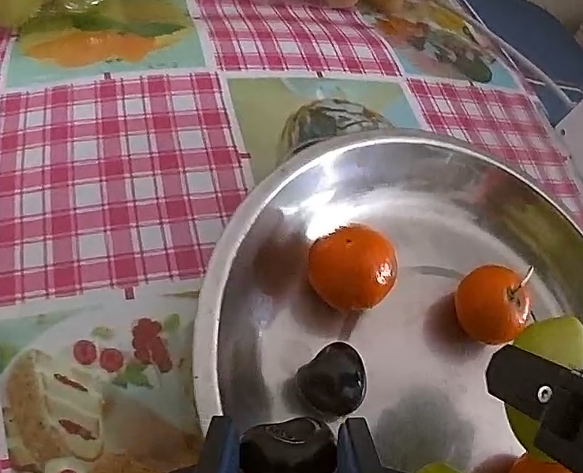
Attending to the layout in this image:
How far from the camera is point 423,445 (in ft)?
0.611

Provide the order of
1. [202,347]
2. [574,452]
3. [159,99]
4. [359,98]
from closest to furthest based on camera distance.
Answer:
[574,452] → [202,347] → [159,99] → [359,98]

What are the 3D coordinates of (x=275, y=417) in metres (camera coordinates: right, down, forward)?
(-0.006, 0.068, 0.174)

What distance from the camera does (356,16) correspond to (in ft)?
1.145

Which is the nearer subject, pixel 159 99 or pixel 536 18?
pixel 159 99

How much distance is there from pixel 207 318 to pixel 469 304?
117mm

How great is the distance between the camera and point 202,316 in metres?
0.158

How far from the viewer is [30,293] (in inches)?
6.91

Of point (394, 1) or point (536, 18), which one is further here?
point (536, 18)

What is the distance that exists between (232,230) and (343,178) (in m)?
0.067

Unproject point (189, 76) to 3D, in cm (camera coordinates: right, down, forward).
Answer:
(-5.6, -9.1, 25.7)

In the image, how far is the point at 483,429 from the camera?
19.7cm

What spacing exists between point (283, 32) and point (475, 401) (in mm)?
248

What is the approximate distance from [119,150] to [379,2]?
0.802 feet

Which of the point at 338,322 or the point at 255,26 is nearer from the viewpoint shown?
the point at 338,322

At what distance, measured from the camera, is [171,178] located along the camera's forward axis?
0.725ft

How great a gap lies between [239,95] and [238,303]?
0.133 m

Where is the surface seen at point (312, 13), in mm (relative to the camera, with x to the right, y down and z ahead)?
(16, -166, 333)

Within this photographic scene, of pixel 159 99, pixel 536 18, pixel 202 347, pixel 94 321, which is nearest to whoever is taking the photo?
pixel 202 347

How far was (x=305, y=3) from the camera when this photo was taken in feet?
1.103

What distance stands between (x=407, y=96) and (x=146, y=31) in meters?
0.169

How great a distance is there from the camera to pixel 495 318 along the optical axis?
197 mm

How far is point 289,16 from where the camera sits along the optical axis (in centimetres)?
32.1
